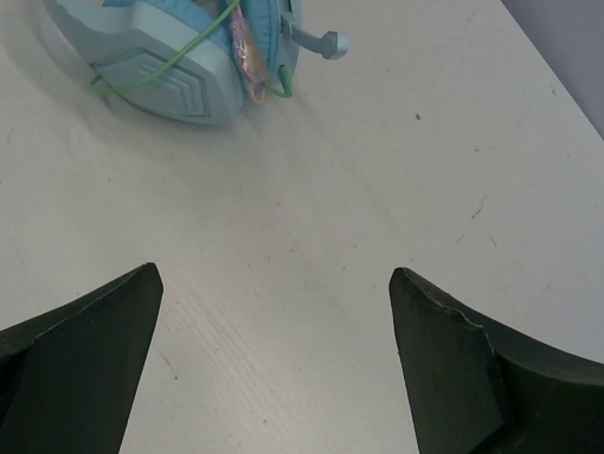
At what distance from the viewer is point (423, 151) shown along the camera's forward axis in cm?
45.7

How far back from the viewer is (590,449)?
5.6cm

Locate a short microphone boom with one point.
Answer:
(323, 42)

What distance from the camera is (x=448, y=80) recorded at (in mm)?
495

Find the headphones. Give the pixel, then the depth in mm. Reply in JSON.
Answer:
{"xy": [177, 68], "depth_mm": 309}

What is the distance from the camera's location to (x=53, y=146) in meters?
0.339

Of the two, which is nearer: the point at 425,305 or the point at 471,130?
the point at 425,305

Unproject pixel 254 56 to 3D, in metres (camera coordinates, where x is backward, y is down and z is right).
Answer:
(-0.315, -0.116, -0.033)

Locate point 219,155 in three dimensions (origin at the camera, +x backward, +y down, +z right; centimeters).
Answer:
(-38.2, -5.9, -6.8)

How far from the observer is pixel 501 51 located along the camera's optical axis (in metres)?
0.536

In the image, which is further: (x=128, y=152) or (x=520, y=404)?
(x=128, y=152)

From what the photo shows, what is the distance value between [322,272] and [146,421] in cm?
17.3

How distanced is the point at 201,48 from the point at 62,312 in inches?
9.73

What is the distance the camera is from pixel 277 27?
0.319 m

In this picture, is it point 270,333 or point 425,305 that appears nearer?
point 425,305

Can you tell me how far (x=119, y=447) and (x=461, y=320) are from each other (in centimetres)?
8.9

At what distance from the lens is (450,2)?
1.732ft

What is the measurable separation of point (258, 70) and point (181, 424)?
0.252 m

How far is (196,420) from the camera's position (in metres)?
0.324
